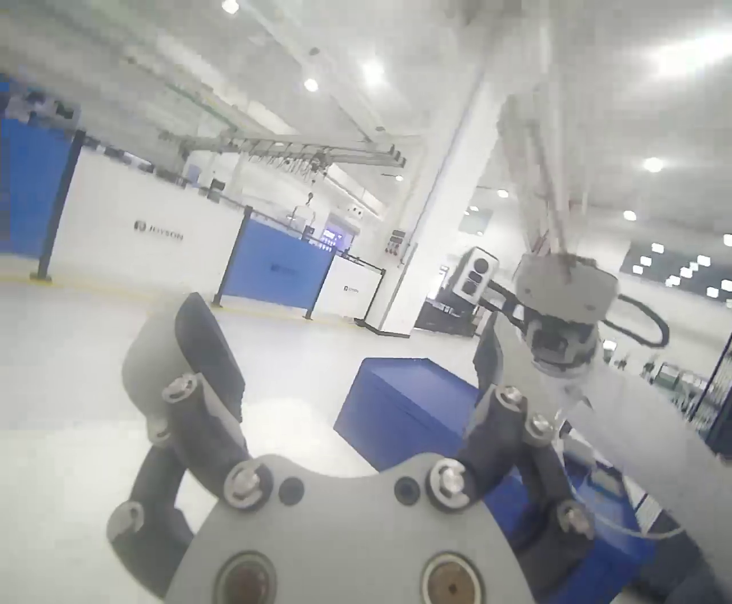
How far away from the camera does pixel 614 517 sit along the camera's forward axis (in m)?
0.467

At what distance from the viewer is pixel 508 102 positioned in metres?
4.286

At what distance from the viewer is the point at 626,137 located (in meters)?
3.943

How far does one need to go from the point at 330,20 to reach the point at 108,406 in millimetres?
4820

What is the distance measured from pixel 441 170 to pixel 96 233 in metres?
4.427

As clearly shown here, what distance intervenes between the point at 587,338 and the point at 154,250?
125.19 inches

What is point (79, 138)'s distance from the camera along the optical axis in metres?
1.859

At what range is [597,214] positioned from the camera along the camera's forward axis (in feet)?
19.144

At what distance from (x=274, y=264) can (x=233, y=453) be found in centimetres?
359.6

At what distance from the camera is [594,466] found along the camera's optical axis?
622mm

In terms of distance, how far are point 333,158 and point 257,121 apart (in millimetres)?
1543

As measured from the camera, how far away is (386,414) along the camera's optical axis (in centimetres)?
66.4

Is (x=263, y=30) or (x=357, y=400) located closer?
(x=357, y=400)

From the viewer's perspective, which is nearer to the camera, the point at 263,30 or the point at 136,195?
the point at 136,195

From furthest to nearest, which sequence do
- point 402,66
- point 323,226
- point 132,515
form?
point 323,226 > point 402,66 > point 132,515

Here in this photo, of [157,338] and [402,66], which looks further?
[402,66]

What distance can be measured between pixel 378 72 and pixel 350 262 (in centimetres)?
292.8

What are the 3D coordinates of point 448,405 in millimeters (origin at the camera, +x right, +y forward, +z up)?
(247, 720, -275)

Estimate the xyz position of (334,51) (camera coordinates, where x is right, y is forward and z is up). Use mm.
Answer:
(-301, 3785, 3616)

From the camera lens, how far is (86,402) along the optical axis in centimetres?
121.2

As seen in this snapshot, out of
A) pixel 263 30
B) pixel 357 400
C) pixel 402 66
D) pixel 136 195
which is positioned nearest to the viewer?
pixel 357 400

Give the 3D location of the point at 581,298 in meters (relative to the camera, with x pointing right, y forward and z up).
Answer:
(0.149, 0.175, 0.002)

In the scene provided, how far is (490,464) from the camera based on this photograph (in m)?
0.067
